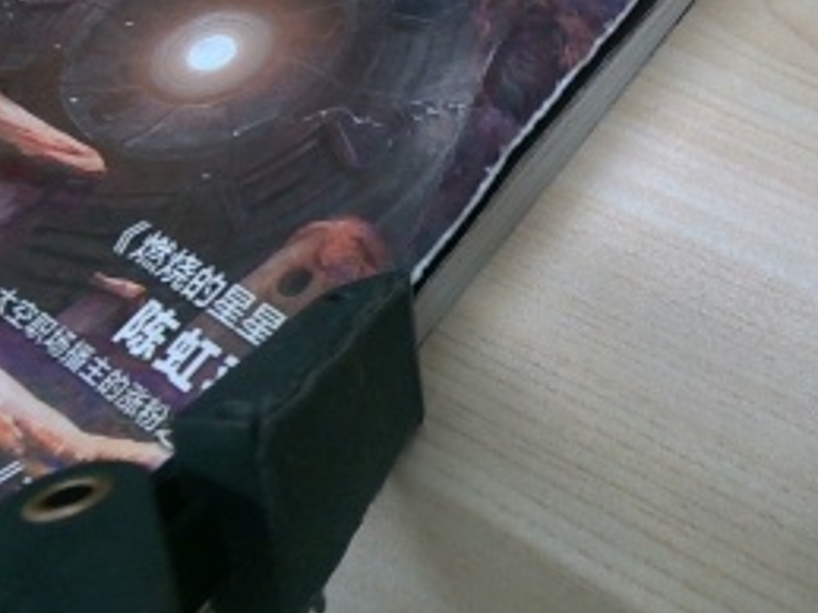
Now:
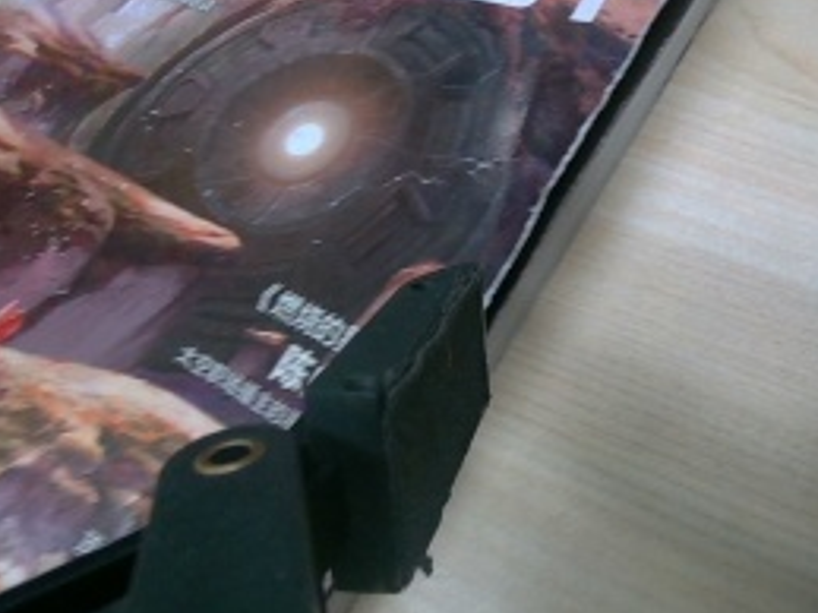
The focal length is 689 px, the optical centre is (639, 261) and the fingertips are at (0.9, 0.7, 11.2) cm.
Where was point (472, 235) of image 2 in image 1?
[408, 191]
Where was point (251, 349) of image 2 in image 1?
[94, 299]
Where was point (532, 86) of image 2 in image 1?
[504, 28]
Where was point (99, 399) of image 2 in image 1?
out of view
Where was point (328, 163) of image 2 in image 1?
[238, 83]
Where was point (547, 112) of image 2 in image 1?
[520, 59]
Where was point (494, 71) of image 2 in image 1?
[460, 5]
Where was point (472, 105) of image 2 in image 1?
[428, 40]
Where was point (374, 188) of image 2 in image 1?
[291, 120]
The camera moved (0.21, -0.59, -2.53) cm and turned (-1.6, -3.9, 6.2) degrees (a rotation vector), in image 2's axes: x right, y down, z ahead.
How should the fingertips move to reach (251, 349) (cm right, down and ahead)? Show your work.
In image 1: (94, 299)
Lens distortion: small
Corrected for the turn = (94, 299) rotated by (1.6, 3.9, -6.2) degrees = (173, 332)
Disparity in x = 173 - 251 = -78 px
Pixels from centre = 173 - 639 = -466 px
Depth = (focal length · move right - pixels from centre · move ahead) / disparity = (689 · 0.21 - (-466) · (-2.53)) / (-78) = (144.69 - 1178.98) / (-78) = -1034.29 / (-78) = 13.3 cm
Right of the camera = (x - centre x) · depth / focal length = (251 - 639) · 13.3 / 689 = -7.5 cm
Down from the camera = (y - centre y) · depth / focal length = (349 - 261) · 13.3 / 689 = 1.7 cm
Offset = (right, down, depth) - fingertips = (-7.5, 1.7, 13.3) - (0.9, 0.7, 11.2) = (-8.4, 1.0, 2.1) cm
If I closed now, would that point be between the fingertips? no
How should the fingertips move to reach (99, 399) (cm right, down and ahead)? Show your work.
In image 1: out of view, so can't triangulate
Depth ≈ 12.9 cm
Right of the camera = (x - centre x) · depth / focal length = (99 - 639) · 12.9 / 689 = -10.1 cm
Down from the camera = (y - centre y) · depth / focal length = (399 - 261) · 12.9 / 689 = 2.6 cm
Offset = (right, down, depth) - fingertips = (-10.1, 2.6, 12.9) - (0.9, 0.7, 11.2) = (-11.0, 1.9, 1.7) cm
If I closed now, would that point be between the fingertips? no
